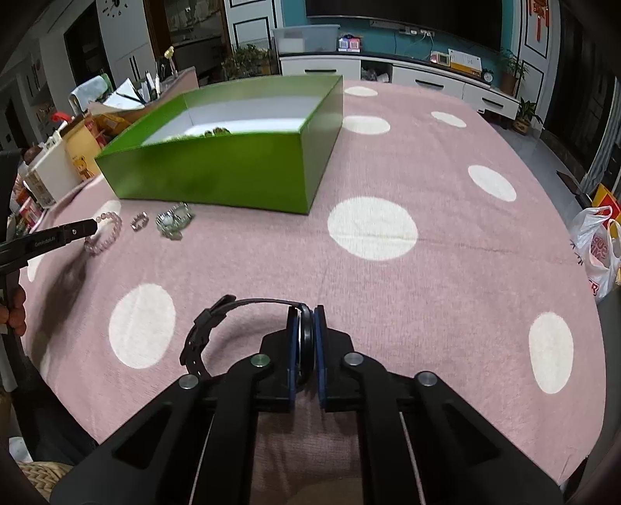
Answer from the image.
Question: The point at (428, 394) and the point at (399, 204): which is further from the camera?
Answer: The point at (399, 204).

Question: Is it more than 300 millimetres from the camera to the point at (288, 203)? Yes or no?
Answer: No.

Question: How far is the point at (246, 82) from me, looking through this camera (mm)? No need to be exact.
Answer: 284 millimetres.

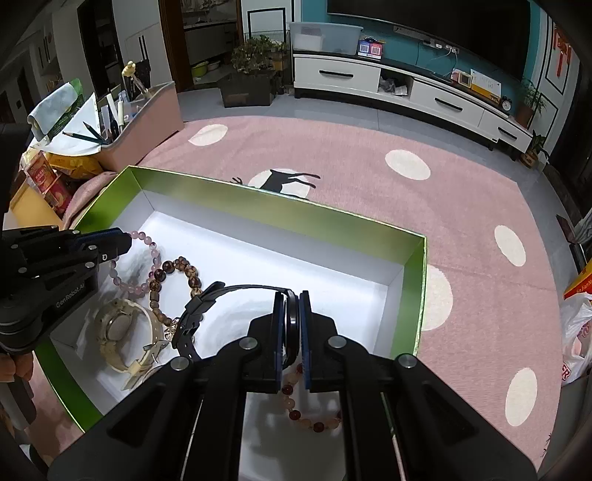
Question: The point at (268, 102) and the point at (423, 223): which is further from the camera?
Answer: The point at (268, 102).

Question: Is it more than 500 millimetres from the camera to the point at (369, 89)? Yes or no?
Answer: Yes.

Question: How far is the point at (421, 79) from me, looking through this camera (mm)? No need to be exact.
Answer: 1076 millimetres.

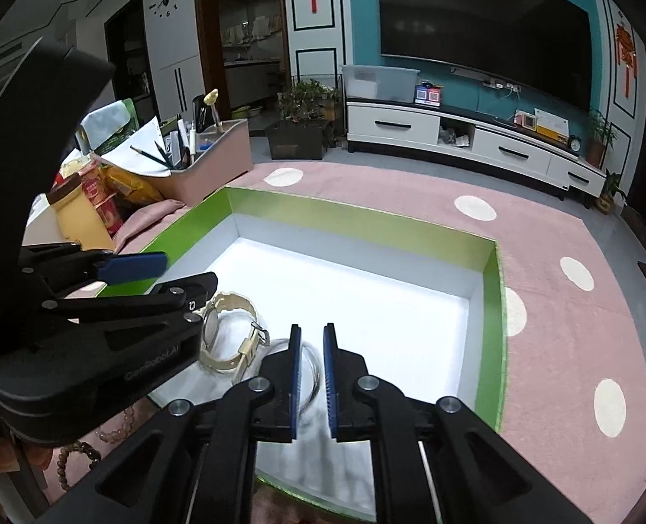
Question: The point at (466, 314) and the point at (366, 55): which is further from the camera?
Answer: The point at (366, 55).

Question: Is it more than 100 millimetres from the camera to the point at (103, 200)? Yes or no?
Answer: Yes.

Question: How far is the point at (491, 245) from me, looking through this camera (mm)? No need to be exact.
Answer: 188 millimetres.

